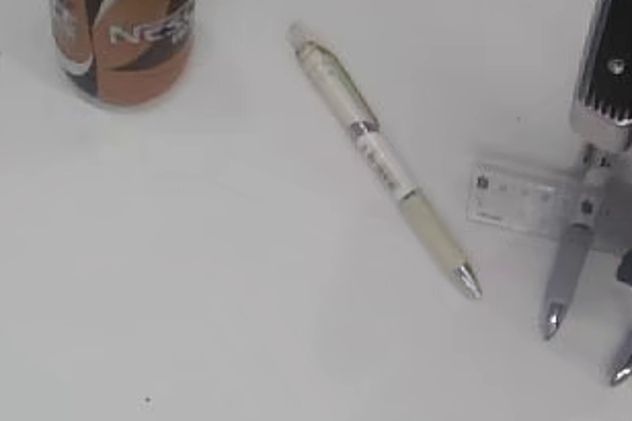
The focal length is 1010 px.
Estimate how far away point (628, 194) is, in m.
0.479
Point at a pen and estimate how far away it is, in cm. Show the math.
Pixel: (327, 72)
Endpoints: (293, 24), (474, 296)
Apparent size = sqrt((474 - 293)^2 + (296 - 24)^2) = 327 px
True size ≈ 15.0 cm
Depth = focal length * true size / apparent size = 1010 * 15.0 / 327 = 46.3 cm
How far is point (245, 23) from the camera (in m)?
0.461
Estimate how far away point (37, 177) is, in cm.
42.6
